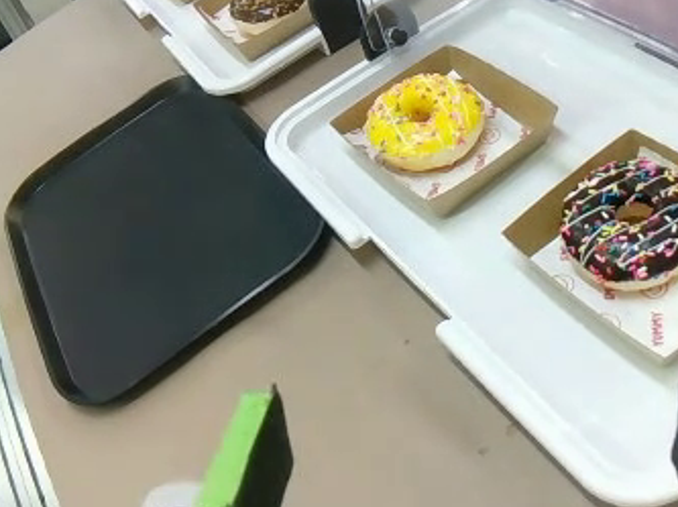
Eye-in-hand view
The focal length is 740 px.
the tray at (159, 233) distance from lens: 0.63 metres
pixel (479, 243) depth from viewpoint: 0.50 metres
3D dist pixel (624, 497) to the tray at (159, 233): 0.44 metres
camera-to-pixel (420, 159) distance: 0.54 metres
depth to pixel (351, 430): 0.45 metres
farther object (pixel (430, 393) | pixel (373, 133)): Pixel (373, 133)
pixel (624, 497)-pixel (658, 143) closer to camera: Pixel (624, 497)
